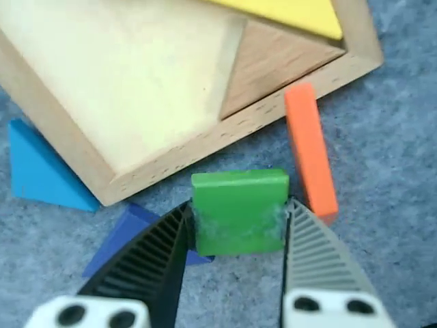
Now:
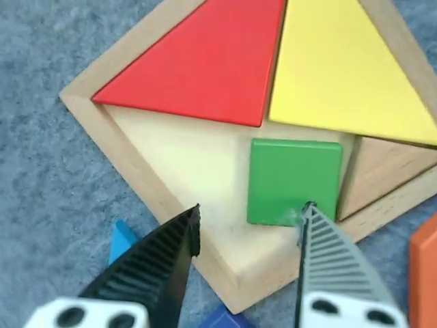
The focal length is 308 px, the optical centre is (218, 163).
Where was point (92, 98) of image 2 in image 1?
out of view
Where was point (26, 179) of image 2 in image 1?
out of view
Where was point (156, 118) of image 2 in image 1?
out of view
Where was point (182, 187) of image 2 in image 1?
[85, 83]
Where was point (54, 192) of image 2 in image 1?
out of view
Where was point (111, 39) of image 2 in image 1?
out of view
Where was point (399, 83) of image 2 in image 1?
out of view
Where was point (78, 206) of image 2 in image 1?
out of view
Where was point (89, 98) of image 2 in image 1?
out of view
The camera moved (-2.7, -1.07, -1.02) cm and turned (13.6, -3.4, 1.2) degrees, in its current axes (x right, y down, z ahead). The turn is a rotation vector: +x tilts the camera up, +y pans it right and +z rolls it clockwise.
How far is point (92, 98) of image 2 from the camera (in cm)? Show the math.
Match in image 1: out of view, so can't triangulate
Depth by eye: about 12.2 cm
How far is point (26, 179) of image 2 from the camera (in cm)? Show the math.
Match in image 1: out of view, so can't triangulate
Depth by eye: about 13.8 cm
